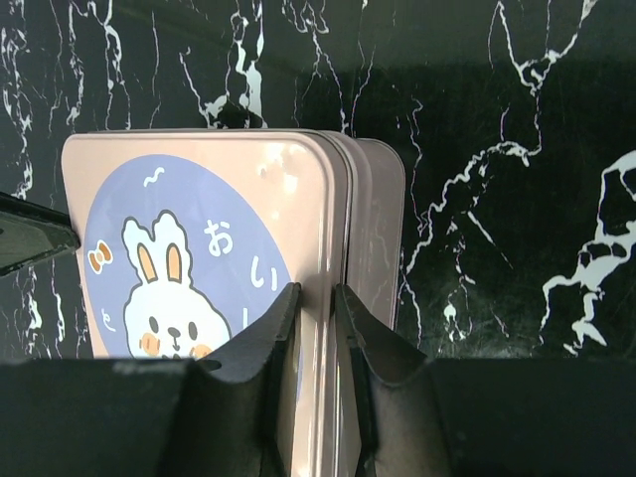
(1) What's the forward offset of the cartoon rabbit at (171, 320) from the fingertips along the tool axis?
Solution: 0.018 m
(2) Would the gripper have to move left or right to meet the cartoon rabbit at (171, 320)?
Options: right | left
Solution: left
